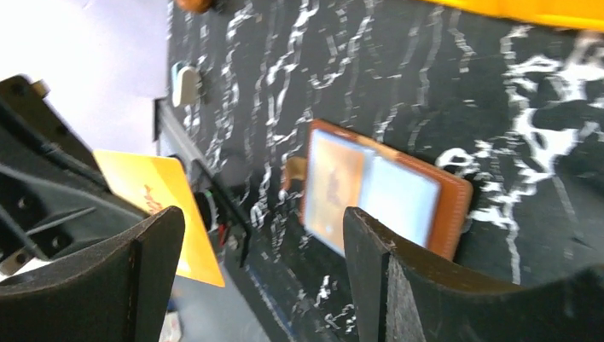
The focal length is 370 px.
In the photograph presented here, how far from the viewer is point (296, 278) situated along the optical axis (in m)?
0.396

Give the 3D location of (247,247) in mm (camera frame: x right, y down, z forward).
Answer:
(-72, 102, 487)

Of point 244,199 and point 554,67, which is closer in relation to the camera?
point 554,67

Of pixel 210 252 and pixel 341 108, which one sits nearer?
pixel 210 252

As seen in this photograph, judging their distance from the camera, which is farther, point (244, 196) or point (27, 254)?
point (244, 196)

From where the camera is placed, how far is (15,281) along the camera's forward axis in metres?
0.070

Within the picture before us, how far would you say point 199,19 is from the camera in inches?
20.41

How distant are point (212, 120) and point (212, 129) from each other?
0.041ft

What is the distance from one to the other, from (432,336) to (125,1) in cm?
70.8

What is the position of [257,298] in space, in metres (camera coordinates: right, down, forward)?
(-0.059, 0.167, 0.483)

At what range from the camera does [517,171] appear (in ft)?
0.659

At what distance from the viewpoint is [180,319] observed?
836 millimetres

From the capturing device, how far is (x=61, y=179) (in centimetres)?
18.5

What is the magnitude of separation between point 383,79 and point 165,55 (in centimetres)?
55.9

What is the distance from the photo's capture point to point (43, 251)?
0.666 feet

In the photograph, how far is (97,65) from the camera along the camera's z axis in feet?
2.104

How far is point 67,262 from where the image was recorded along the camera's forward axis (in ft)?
0.276

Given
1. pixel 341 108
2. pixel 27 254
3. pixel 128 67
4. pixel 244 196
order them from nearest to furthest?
pixel 27 254 < pixel 341 108 < pixel 244 196 < pixel 128 67

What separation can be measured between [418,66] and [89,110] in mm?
647

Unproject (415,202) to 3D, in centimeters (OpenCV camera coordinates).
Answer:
(7.3, 2.0, 24.3)

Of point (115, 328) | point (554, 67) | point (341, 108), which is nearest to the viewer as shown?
point (115, 328)

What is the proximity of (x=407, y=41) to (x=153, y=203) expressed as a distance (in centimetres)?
18.6

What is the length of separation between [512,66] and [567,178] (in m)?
0.062
